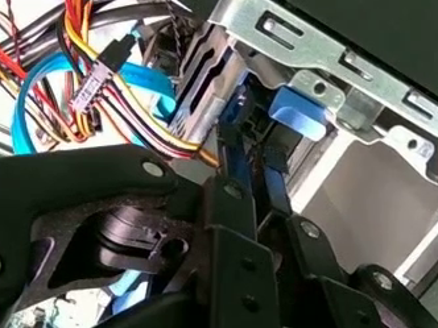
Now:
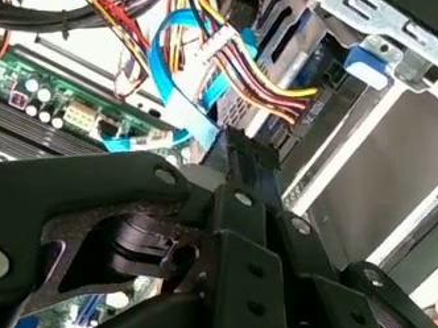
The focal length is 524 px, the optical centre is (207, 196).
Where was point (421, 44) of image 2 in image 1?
[366, 80]
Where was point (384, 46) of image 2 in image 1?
[319, 86]
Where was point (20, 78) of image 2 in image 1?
out of view
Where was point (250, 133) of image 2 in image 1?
hidden
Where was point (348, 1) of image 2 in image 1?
[263, 25]
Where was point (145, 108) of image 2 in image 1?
hidden
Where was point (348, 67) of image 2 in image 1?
[275, 113]
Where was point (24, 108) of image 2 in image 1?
out of view
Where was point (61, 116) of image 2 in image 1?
out of view
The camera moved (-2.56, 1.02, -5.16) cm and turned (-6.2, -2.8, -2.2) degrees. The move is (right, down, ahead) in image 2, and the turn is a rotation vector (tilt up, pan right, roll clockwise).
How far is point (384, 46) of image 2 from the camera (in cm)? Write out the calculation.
In image 1: (319, 86)
Lens distortion: small
Without the rotation = (319, 86) rotated by (6.2, 2.8, 2.2) degrees = (355, 29)
Parallax in x = 355 - 384 = -29 px
Pixels from centre = 355 - 207 = 148 px
Depth = (focal length · move right - pixels from centre · move ahead) / parallax = (524 · (-2.56) - 148 · (-5.16)) / (-29) = (-1341.44 - (-763.68)) / (-29) = -577.76 / (-29) = 19.9 cm
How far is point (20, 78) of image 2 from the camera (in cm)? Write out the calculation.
In image 1: out of view, so can't triangulate
Depth by eye ≈ 34.8 cm
